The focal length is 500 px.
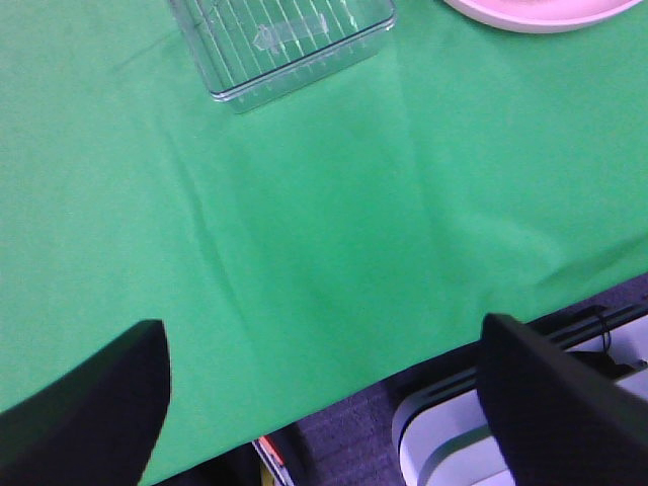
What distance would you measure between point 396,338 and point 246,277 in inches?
4.41

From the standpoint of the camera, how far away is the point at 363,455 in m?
0.97

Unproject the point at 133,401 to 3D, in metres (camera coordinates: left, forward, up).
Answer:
(0.037, 0.099, -0.036)

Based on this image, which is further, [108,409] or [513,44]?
[513,44]

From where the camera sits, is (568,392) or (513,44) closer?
(568,392)

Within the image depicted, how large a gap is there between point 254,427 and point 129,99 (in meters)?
0.25

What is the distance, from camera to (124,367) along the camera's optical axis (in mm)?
95

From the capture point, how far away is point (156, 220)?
0.36 meters

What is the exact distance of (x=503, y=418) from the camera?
0.11 metres

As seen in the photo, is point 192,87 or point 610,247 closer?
point 610,247

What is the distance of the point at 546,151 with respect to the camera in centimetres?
35.6

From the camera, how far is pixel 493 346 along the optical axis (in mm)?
112

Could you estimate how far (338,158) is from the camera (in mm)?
361

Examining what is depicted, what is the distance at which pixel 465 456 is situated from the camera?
0.54 metres

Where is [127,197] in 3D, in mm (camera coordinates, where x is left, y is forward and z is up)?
(141, 363, 17)

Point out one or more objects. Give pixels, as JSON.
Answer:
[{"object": "empty clear tray", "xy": [285, 47]}]

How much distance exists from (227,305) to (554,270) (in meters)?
0.23

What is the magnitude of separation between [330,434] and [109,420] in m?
0.96
